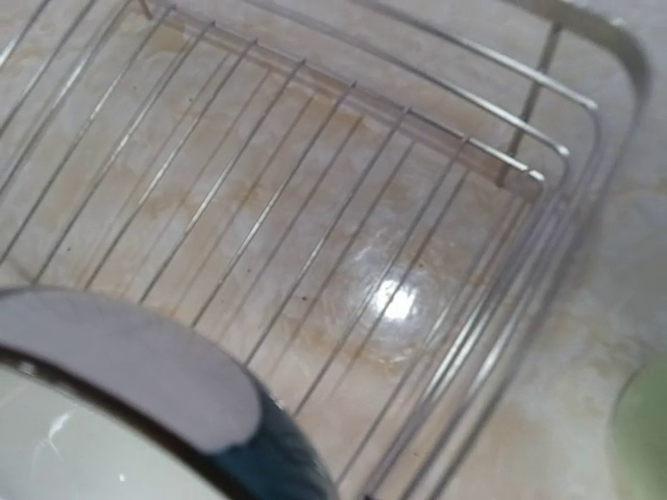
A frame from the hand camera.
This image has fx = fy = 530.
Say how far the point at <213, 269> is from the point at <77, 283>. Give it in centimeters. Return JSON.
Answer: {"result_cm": 8.3}
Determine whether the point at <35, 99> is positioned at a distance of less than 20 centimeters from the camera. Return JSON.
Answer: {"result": false}
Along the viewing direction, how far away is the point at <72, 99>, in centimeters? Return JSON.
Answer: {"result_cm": 30.8}
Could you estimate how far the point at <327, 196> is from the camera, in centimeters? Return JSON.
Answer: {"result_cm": 25.9}
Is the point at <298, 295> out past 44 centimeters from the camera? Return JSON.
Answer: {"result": false}
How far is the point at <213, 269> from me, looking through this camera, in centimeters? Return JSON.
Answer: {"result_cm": 26.3}
